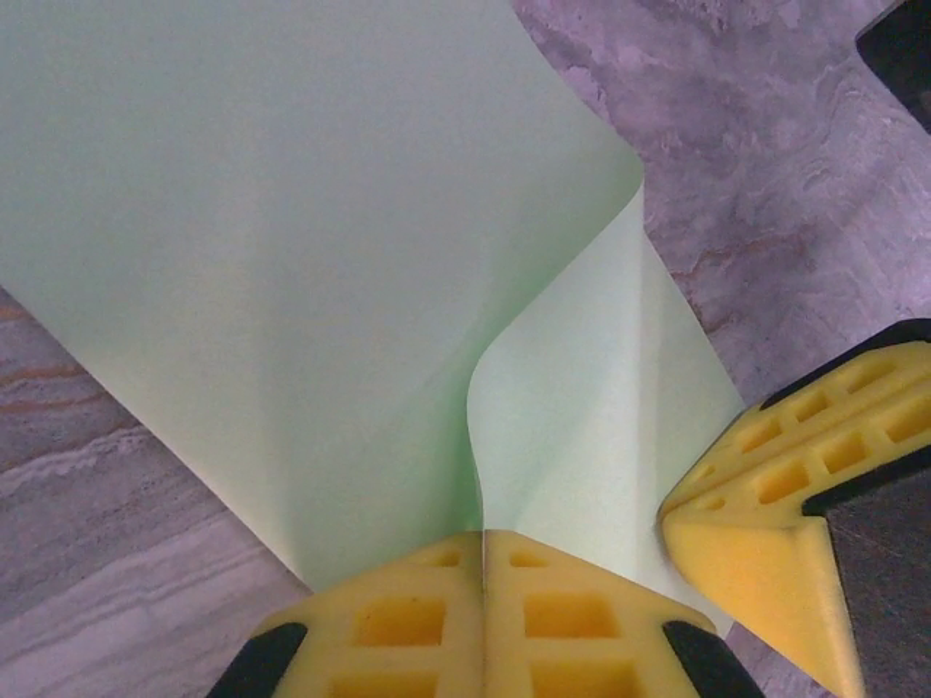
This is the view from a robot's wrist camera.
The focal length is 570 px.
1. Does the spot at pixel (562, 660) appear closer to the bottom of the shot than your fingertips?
yes
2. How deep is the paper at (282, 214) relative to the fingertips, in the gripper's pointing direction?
18 millimeters
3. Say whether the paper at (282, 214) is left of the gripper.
yes
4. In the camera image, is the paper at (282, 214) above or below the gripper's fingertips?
above
